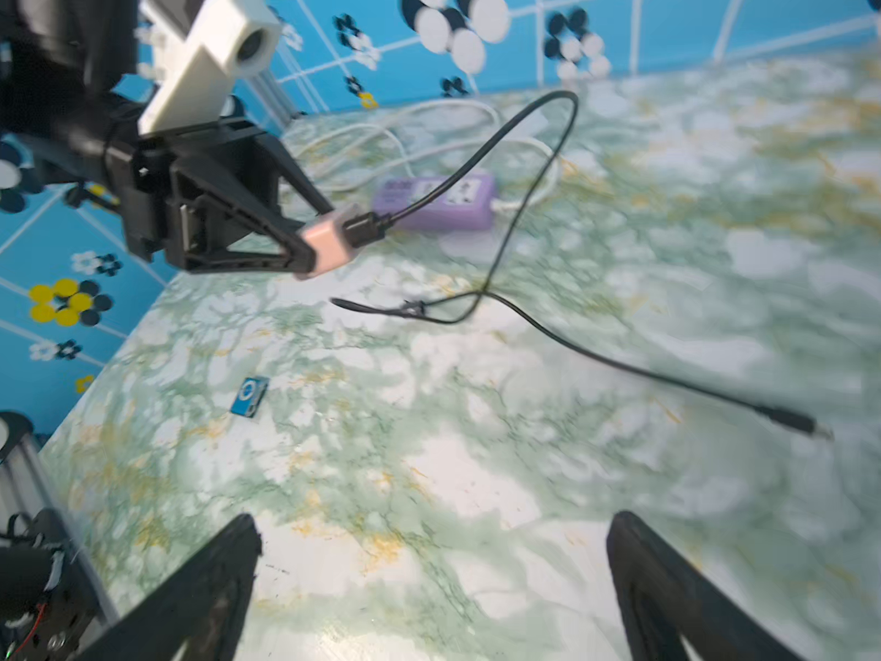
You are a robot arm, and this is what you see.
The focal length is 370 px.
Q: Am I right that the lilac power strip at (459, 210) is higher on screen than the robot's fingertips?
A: Yes.
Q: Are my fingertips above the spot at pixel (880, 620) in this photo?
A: Yes.
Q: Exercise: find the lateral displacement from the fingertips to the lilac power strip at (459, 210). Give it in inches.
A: Right: 1.4 in.
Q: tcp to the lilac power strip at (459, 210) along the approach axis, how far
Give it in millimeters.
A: Around 348 mm.
